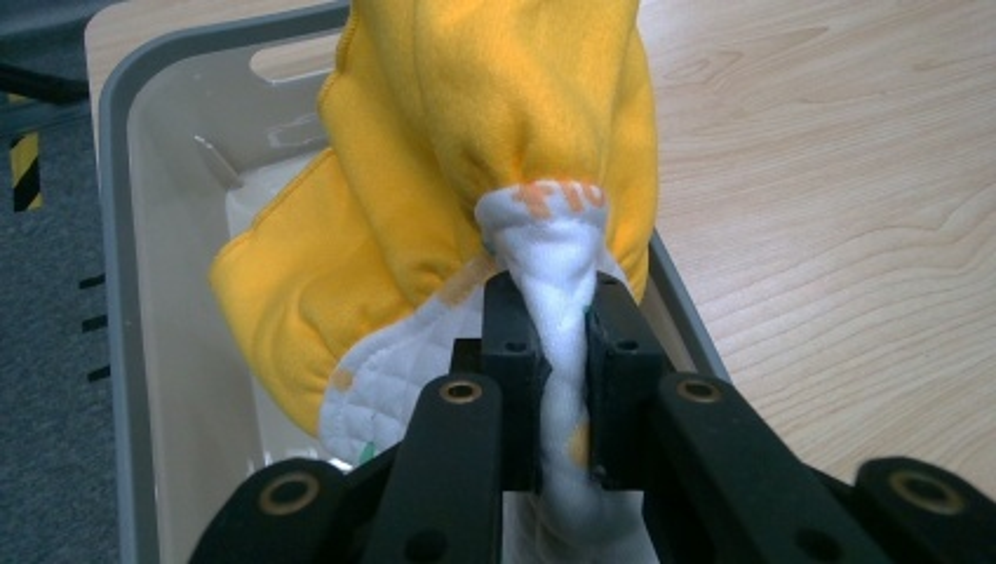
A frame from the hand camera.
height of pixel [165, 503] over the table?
7.6 centimetres
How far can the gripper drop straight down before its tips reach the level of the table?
15.0 centimetres
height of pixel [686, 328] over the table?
8.6 centimetres
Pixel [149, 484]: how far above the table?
8.2 centimetres
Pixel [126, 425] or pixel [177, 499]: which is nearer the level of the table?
pixel [177, 499]
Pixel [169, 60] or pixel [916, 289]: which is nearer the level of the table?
pixel [916, 289]
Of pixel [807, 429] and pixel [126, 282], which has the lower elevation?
pixel [807, 429]
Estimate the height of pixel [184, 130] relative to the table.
5.3 centimetres
